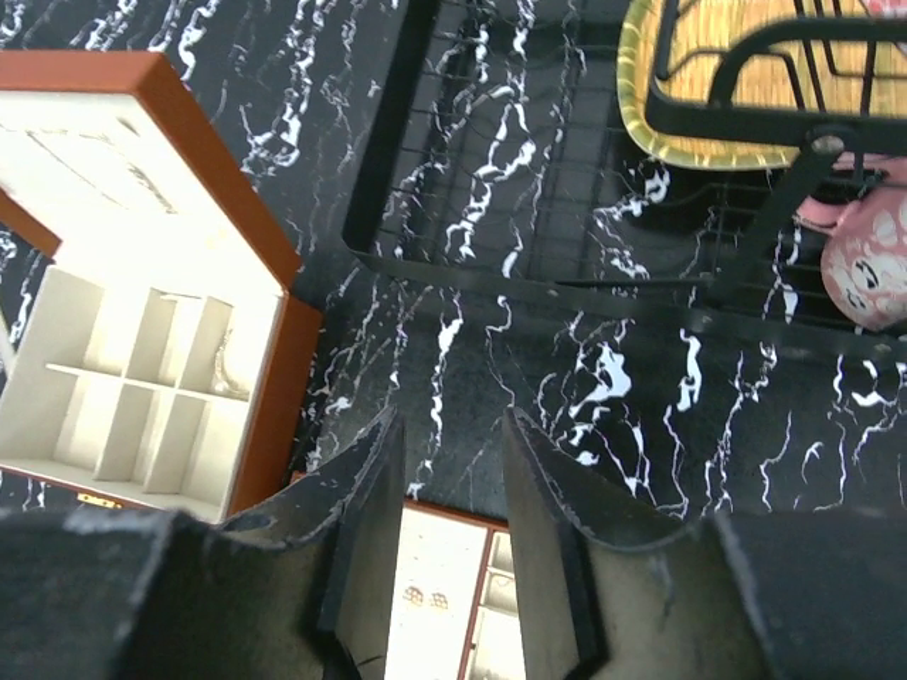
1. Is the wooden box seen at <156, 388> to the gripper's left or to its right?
For the wooden box seen at <156, 388>, it's left.
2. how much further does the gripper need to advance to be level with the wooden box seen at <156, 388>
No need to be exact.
Approx. 18cm.
